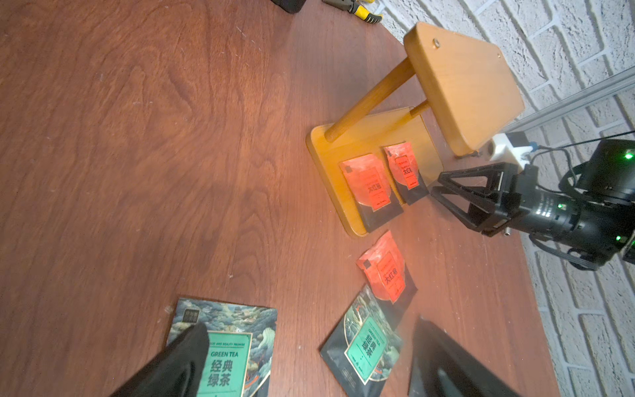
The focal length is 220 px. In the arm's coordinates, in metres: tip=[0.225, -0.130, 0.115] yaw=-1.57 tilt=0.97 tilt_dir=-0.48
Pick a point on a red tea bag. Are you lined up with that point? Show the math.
Red tea bag: at (364, 170)
Spot straight below the gripper: (239, 312)
Gap right in the picture ≈ 0.143 m
Gap up in the picture ≈ 0.155 m
Picture right, in the arm's axes = (cos(yaw), sin(yaw)) = (cos(-1.57), sin(-1.57)) = (0.001, -1.000)
Picture up, in the arm's axes = (-sin(yaw), cos(yaw)) = (1.000, 0.001)
Move = gap right × picture right + gap up × picture up = 0.143 × (0.001, -1.000) + 0.155 × (1.000, 0.001) = (0.155, -0.143) m
Goal = tip + move = (0.225, -0.130) + (0.155, -0.143) = (0.380, -0.273) m
Length of the move = √(0.155² + (-0.143)²) = 0.211 m
Lined up (within 0.02 m)? 0.211 ≥ 0.02, so no
